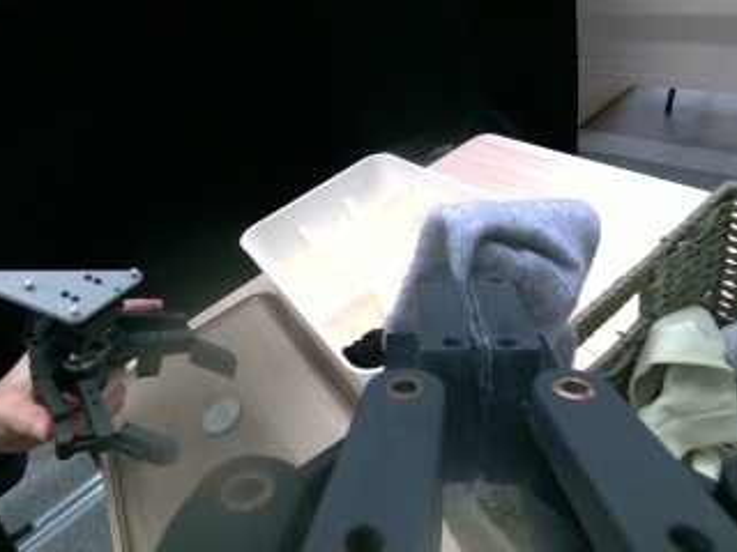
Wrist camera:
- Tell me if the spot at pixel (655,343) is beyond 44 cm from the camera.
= No
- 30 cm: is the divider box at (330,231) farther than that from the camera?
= Yes
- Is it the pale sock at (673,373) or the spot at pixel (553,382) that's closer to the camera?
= spot at pixel (553,382)
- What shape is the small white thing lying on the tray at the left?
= It looks round and flat, like a disc.
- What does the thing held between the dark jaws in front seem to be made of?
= Soft, fuzzy fabric
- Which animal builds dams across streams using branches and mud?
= The beaver
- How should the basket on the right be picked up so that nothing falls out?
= Keep it upright, using both hands.
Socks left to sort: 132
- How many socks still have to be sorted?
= There are 132 socks left to sort.
